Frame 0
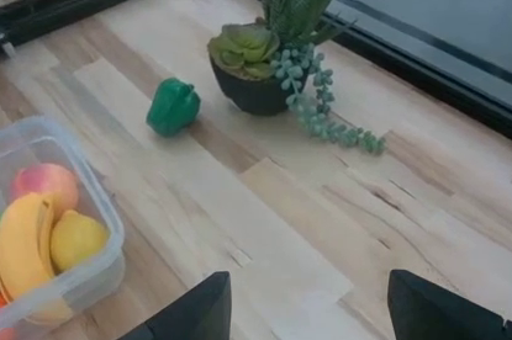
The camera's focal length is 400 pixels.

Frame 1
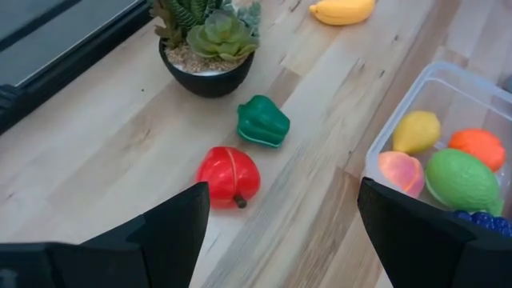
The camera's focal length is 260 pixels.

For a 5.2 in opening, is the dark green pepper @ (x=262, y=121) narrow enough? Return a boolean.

true

